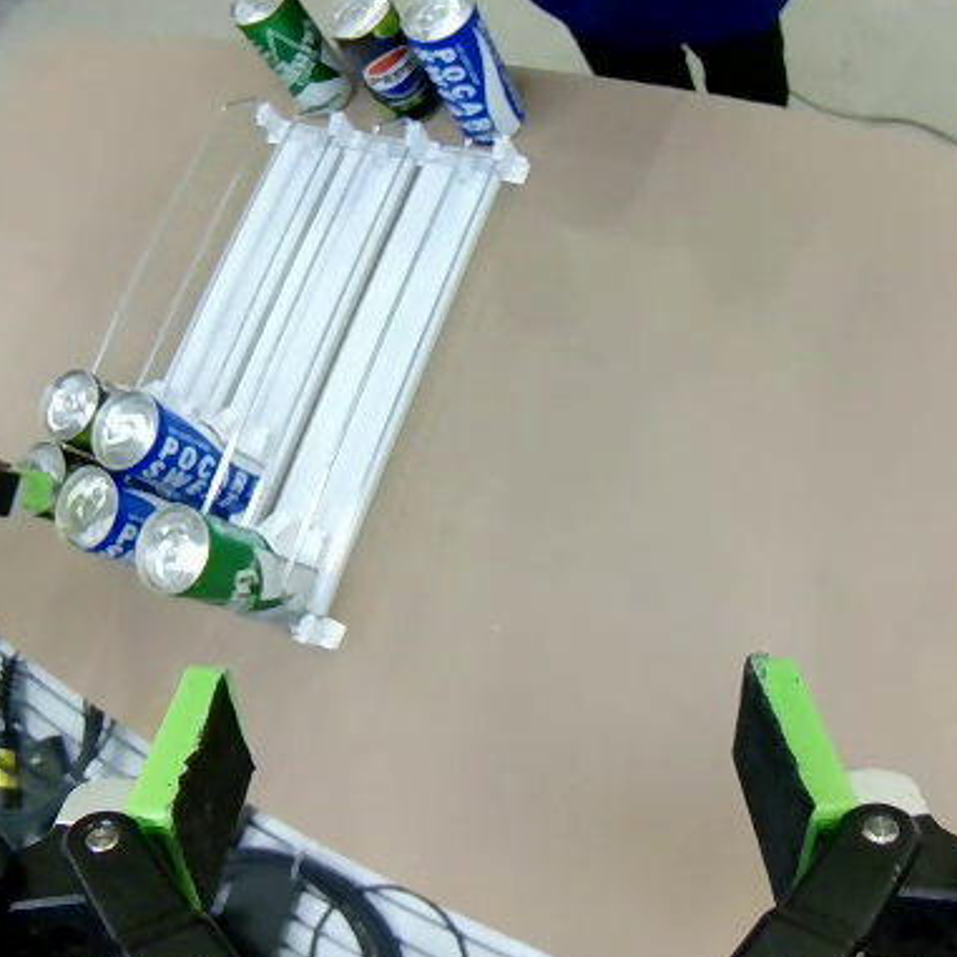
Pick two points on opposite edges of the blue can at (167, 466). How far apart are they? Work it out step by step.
Real size ~ 5.1 cm
Edge pixels: (153, 492), (194, 422)
Apparent size = sqrt((194 - 153)**2 + (492 - 422)**2) = 81 px
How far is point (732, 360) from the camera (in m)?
0.583
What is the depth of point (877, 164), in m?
0.597
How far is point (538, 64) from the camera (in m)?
1.820
